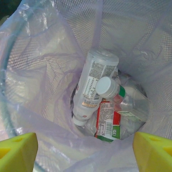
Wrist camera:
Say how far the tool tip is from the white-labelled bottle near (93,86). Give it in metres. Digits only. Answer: 0.212
